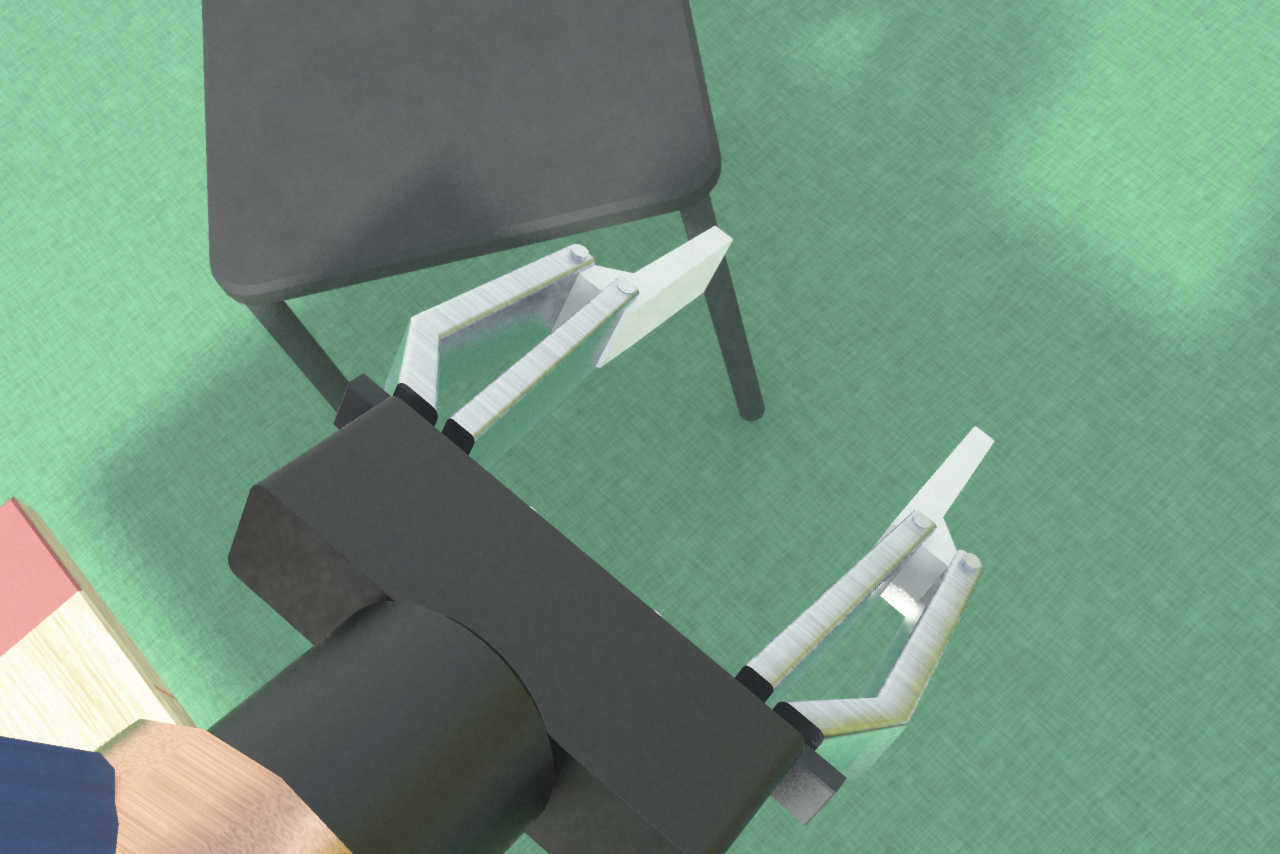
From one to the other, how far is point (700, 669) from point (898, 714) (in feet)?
0.152

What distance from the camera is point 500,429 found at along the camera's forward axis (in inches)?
13.74

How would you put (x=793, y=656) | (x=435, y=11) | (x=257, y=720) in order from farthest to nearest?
(x=435, y=11) > (x=793, y=656) > (x=257, y=720)

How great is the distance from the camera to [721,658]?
5.153ft

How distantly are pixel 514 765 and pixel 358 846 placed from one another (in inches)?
1.44

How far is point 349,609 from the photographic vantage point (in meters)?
0.305

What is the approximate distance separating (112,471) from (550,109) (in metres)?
0.779

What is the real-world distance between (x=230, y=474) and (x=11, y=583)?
0.943m

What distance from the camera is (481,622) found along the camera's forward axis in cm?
30.0

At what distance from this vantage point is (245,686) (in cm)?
165.2

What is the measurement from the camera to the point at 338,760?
255 millimetres

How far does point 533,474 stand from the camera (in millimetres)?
1693

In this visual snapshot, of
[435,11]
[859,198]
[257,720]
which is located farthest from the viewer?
[859,198]

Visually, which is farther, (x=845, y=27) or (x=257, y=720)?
(x=845, y=27)

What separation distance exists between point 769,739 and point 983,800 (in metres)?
1.232

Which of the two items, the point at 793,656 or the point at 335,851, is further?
the point at 793,656

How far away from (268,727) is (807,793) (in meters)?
0.116

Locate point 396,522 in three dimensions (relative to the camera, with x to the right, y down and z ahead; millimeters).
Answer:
(-48, 19, 309)

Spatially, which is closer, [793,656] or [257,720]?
[257,720]

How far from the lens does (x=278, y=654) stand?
65.37 inches

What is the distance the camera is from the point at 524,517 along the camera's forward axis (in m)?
0.323

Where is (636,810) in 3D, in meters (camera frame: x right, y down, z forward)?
(-0.001, 0.070, 0.285)

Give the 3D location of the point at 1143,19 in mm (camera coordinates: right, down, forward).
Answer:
(576, -466, 1791)
